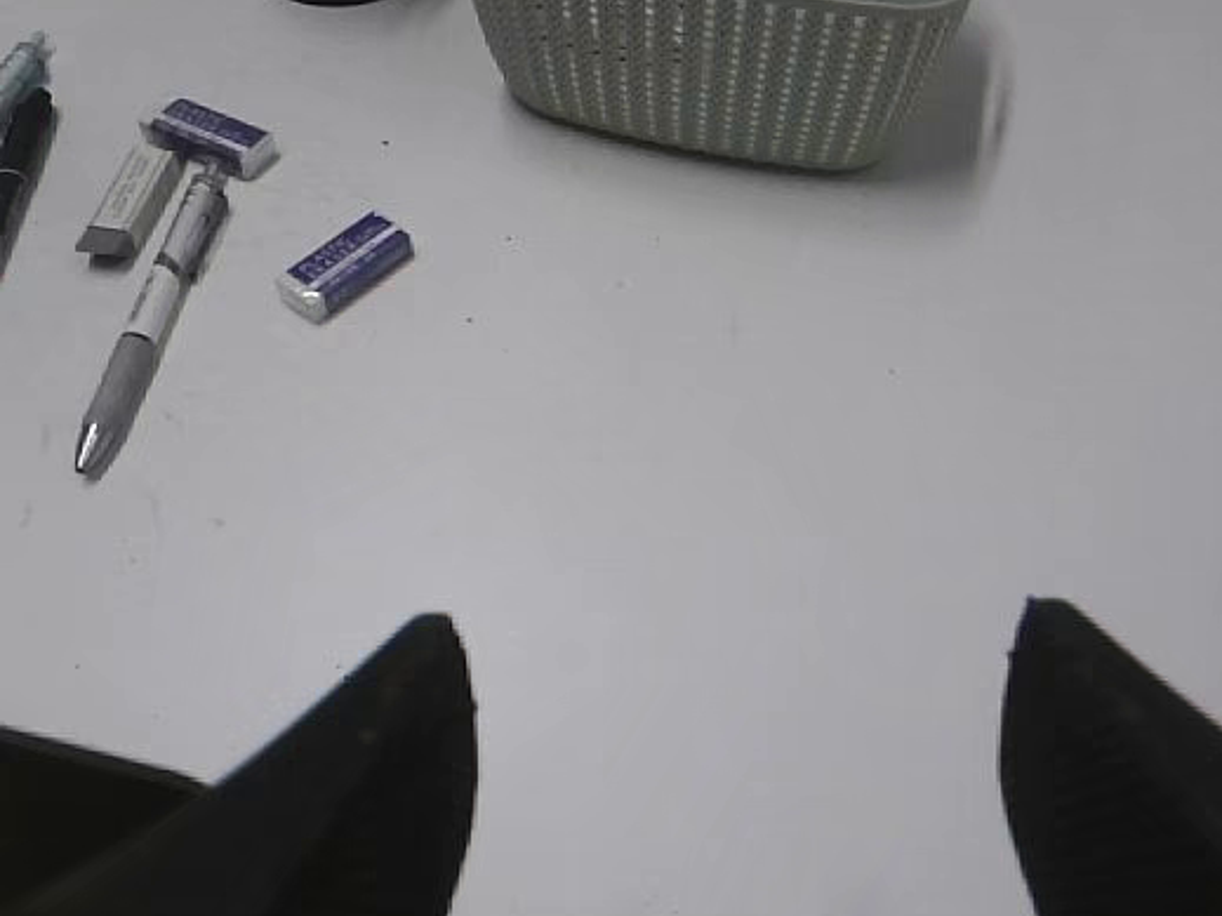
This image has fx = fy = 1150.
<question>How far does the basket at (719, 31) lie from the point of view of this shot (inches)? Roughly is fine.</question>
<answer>17 in.</answer>
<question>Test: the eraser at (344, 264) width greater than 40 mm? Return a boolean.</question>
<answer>False</answer>
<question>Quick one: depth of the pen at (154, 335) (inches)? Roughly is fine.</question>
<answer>16 in.</answer>
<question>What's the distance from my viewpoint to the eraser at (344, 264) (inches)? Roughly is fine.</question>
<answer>17 in.</answer>
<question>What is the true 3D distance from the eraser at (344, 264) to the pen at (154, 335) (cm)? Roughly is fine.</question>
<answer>7 cm.</answer>
